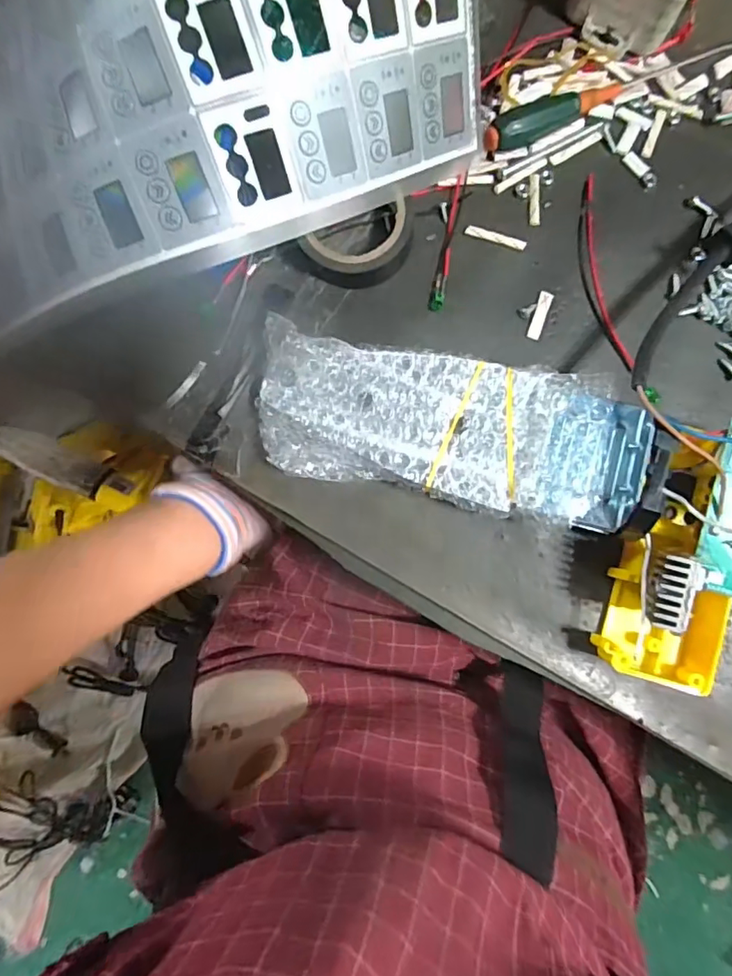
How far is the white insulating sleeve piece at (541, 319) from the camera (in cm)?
26.7
